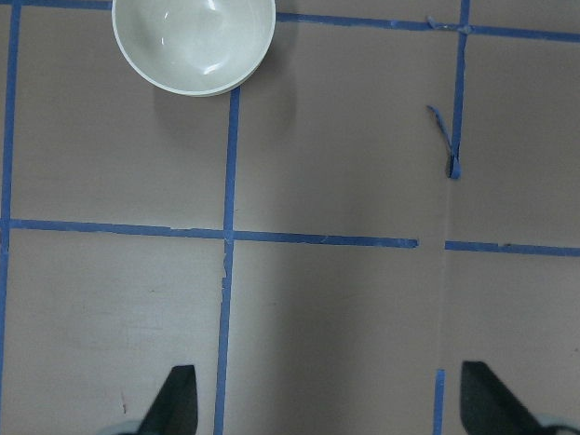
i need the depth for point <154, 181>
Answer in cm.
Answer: 46.6cm
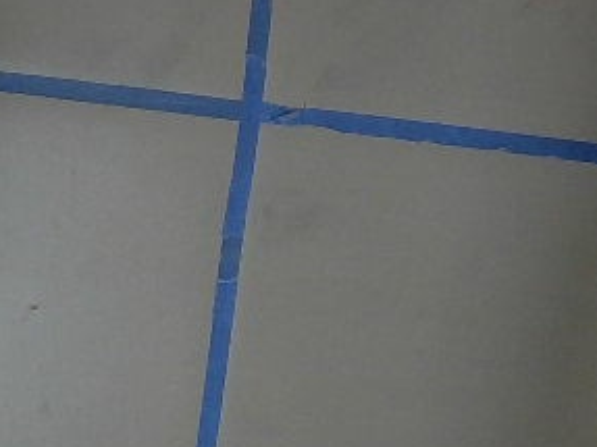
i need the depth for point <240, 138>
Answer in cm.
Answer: 46.1cm
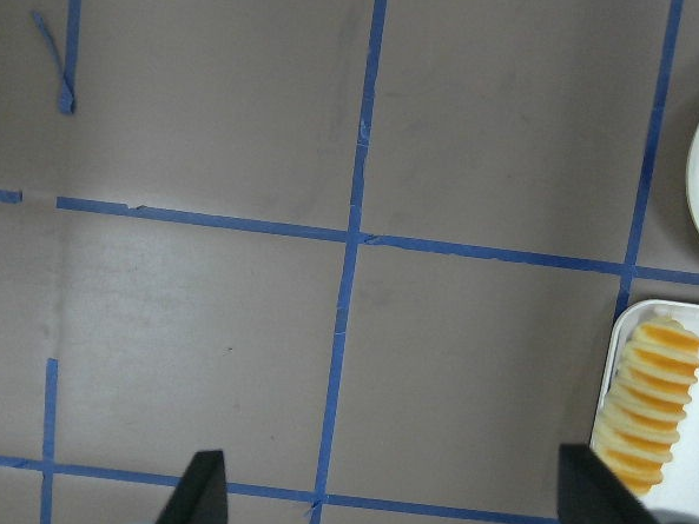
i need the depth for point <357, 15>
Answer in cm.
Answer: 43.5cm
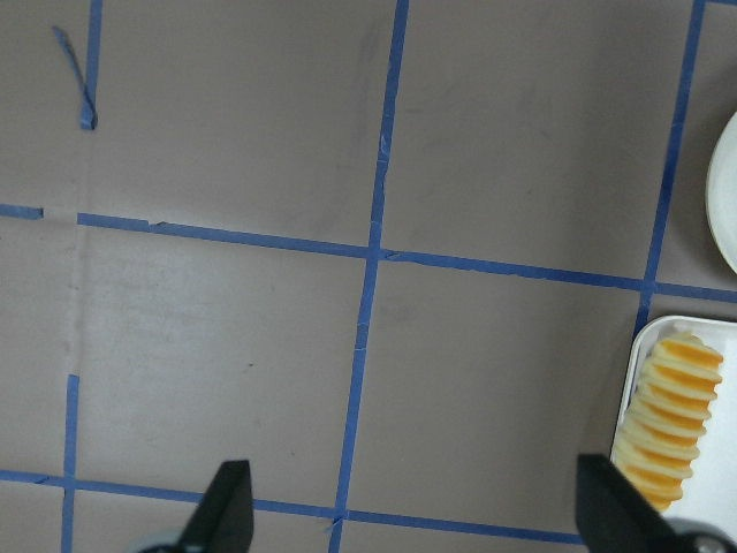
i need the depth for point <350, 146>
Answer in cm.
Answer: 43.9cm
